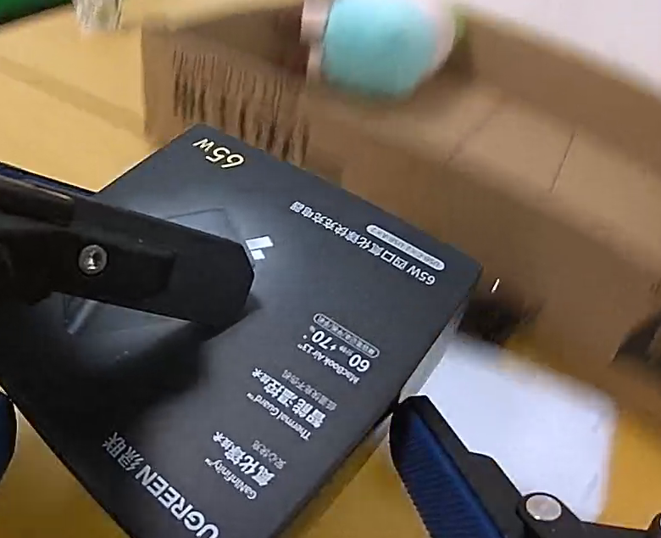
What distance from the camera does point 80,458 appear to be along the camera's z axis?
0.089m

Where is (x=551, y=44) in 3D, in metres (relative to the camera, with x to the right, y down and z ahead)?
(0.242, -0.222, 0.473)

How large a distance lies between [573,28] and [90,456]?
3.338ft

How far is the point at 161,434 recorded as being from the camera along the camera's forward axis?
0.308ft

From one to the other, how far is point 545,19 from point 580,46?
0.083 meters

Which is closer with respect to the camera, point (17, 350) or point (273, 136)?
point (17, 350)

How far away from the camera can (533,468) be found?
0.189 m

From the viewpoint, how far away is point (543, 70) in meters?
0.490

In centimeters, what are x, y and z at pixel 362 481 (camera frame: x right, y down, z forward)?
(1.6, 8.5, 20.0)

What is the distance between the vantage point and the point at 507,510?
8.0 cm

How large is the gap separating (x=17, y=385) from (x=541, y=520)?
10.7 centimetres

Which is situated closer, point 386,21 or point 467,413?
point 467,413

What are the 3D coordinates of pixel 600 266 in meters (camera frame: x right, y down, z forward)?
(0.125, 0.000, 0.215)

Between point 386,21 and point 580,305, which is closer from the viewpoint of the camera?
point 580,305

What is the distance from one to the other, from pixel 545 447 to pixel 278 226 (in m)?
0.152

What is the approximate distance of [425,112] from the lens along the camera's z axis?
1.480 feet

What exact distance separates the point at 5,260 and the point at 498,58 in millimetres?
550

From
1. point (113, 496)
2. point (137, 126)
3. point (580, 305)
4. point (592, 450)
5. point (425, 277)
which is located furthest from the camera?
point (137, 126)

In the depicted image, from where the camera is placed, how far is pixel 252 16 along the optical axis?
1.251ft

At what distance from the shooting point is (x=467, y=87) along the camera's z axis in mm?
524

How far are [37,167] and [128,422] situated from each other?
29.7cm

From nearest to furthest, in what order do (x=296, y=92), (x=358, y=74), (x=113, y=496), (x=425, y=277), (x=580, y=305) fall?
(x=113, y=496) → (x=425, y=277) → (x=580, y=305) → (x=296, y=92) → (x=358, y=74)

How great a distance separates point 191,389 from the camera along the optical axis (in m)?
0.100
